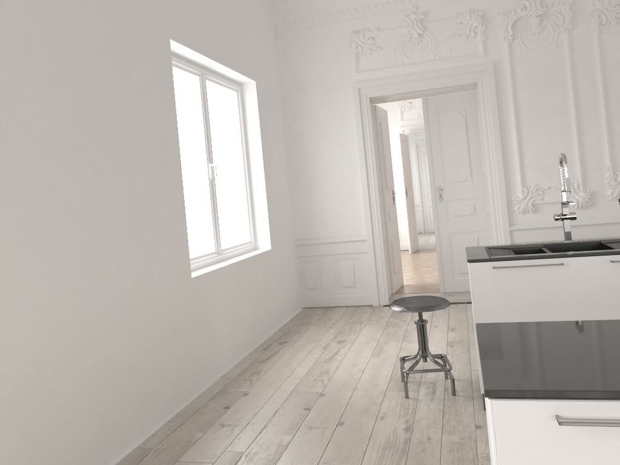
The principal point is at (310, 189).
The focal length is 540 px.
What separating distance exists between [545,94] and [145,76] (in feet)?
13.8

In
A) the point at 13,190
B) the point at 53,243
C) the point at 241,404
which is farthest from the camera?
the point at 241,404

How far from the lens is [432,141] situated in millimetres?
6581

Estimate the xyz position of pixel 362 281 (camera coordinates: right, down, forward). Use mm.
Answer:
(612, 1078, 6257)

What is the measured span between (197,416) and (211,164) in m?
2.15

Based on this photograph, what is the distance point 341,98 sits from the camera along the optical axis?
630 cm

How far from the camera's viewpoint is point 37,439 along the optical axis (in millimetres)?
2430

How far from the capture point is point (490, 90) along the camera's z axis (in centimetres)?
582

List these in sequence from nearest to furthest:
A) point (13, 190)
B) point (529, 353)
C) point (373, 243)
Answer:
point (529, 353) < point (13, 190) < point (373, 243)

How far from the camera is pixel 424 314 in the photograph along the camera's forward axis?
557cm

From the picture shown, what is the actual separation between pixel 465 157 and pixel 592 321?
5010 millimetres

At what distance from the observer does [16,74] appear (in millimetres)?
2507

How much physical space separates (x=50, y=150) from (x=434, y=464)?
2.43m

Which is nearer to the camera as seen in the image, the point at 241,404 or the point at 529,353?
the point at 529,353

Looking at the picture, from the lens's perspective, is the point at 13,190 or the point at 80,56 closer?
the point at 13,190

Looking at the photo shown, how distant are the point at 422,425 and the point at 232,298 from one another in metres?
2.07

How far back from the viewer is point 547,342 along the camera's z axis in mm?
1458

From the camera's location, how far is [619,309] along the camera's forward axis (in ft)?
9.59

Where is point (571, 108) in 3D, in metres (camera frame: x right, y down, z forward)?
(2.75, -0.86, 5.64)

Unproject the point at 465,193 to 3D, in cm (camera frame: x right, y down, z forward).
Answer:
(189, 5, 648)

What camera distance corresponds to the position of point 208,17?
15.2 feet

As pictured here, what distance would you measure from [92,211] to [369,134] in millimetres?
3847

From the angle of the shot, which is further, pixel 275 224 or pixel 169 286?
pixel 275 224
